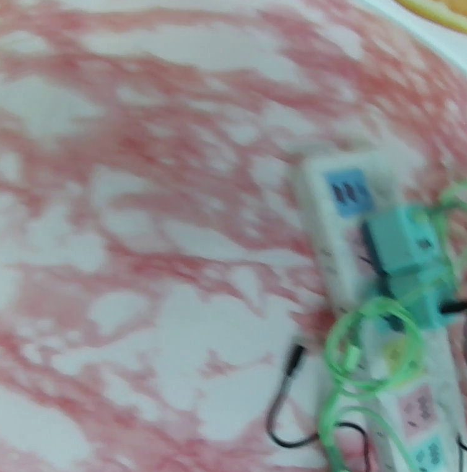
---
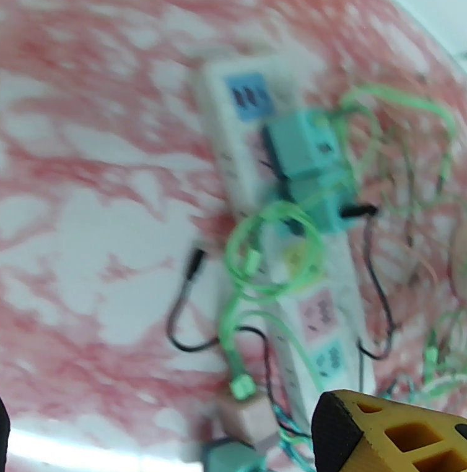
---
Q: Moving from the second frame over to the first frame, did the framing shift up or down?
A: up
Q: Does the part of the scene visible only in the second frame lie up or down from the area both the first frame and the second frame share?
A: down
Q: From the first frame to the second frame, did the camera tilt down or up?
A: down
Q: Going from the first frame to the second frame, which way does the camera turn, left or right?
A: right
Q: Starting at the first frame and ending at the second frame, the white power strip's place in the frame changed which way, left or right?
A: left
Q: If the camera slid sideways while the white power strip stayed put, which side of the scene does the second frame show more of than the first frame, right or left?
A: right
